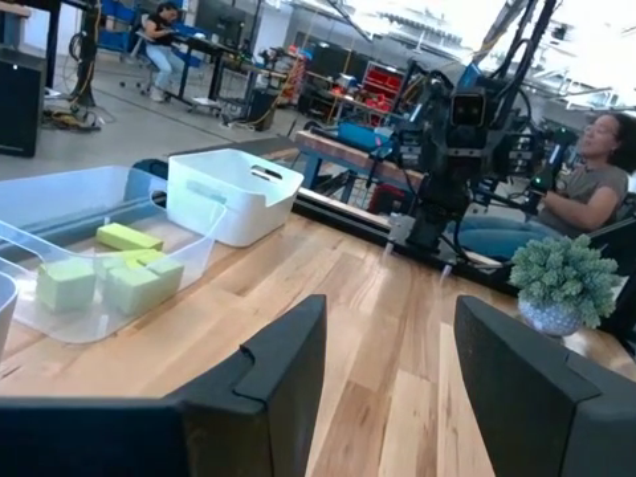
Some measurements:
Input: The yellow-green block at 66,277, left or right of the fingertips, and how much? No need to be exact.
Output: I'd say 211 millimeters left.
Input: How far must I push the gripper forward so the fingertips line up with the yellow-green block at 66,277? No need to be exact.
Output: 168 millimeters in the pointing direction.
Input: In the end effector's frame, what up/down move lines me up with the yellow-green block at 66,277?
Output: Shift 67 millimeters down.
